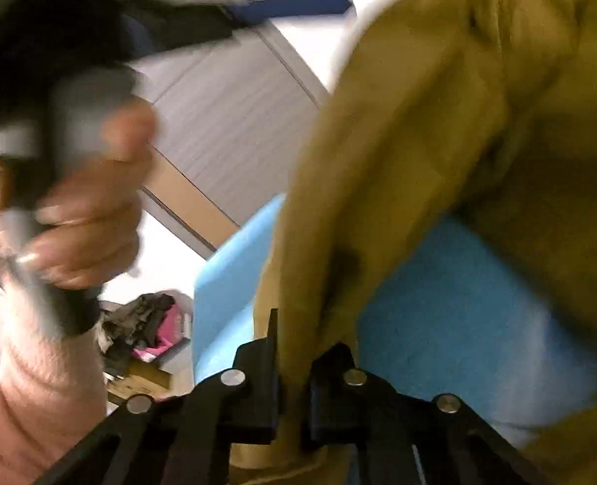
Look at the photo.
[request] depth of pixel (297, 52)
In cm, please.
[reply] 104.4 centimeters.
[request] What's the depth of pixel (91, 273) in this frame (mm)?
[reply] 105 millimeters.
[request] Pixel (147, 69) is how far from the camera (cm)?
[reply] 95.1 centimeters.
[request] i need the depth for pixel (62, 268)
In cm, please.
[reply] 9.5 centimeters.
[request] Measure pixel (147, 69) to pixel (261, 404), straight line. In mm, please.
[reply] 1278 millimeters.
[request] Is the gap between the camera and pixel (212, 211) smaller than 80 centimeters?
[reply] No.
